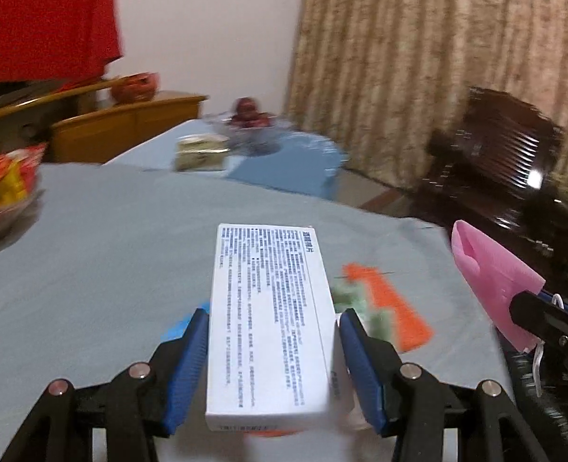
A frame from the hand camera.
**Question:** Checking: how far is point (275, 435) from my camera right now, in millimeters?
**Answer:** 196

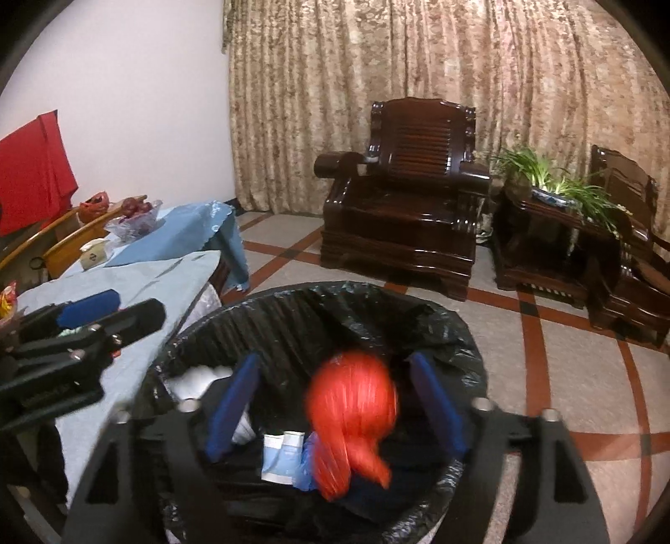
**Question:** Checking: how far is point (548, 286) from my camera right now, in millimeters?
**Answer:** 1041

